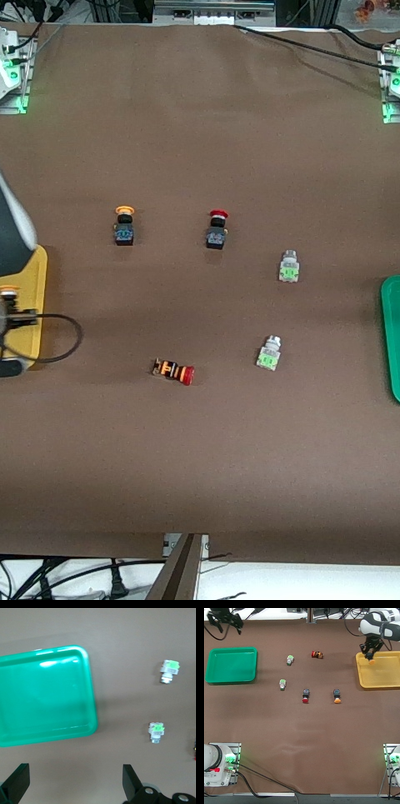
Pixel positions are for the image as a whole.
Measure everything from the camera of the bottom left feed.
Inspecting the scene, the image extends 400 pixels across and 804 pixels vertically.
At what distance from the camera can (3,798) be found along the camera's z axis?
3.60 inches

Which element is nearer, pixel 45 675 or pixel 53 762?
pixel 45 675

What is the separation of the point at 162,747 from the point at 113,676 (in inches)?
11.27

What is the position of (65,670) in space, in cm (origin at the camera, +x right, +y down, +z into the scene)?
(-9.7, -10.5, 46.1)

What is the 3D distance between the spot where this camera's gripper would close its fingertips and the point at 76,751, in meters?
0.37

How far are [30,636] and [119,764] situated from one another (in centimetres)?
48.9

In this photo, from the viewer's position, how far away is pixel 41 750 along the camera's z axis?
51.1 centimetres

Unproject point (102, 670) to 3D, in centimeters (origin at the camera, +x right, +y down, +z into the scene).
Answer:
(1.3, -10.4, 47.0)

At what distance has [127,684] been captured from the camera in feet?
1.59

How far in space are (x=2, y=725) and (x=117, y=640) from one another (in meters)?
0.44

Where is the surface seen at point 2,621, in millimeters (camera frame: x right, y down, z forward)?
(-268, -237, 423)

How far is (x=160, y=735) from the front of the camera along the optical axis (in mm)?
499

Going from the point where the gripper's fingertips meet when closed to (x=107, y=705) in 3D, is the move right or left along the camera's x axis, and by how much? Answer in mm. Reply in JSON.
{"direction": "right", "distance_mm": 51}

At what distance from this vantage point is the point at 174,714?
51.5 cm

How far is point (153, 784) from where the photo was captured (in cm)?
56.4

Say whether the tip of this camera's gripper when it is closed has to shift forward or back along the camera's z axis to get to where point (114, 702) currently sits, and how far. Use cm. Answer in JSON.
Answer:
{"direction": "forward", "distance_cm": 33.1}

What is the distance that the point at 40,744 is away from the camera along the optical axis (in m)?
0.51

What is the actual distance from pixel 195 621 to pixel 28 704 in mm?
535

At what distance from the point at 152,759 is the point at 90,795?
251mm

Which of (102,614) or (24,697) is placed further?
(24,697)

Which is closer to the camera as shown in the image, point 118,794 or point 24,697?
point 24,697

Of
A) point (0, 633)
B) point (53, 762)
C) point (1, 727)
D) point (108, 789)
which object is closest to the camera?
point (0, 633)

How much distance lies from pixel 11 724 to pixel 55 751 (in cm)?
16.7

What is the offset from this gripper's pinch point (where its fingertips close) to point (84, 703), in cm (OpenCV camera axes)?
(-2.2, -7.3, 32.3)

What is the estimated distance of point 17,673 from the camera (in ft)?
1.49

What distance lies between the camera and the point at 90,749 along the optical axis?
52.1 centimetres

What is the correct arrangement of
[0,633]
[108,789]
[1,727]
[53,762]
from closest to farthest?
1. [0,633]
2. [1,727]
3. [53,762]
4. [108,789]
